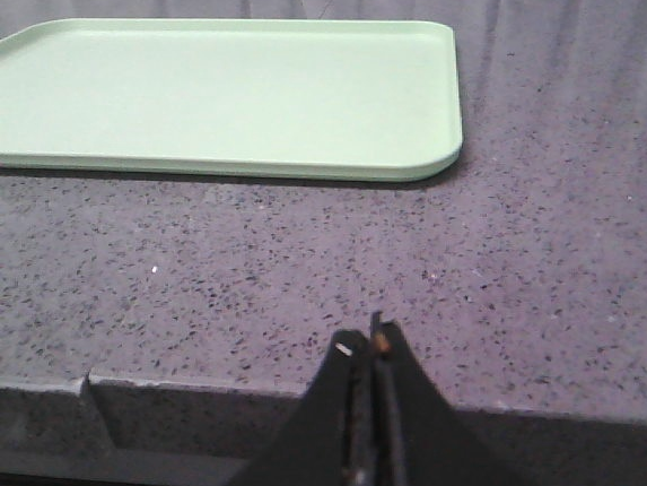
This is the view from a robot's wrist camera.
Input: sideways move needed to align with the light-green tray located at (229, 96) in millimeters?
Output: Left 93 millimetres.
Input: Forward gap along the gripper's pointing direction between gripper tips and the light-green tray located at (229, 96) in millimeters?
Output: ~287 millimetres.
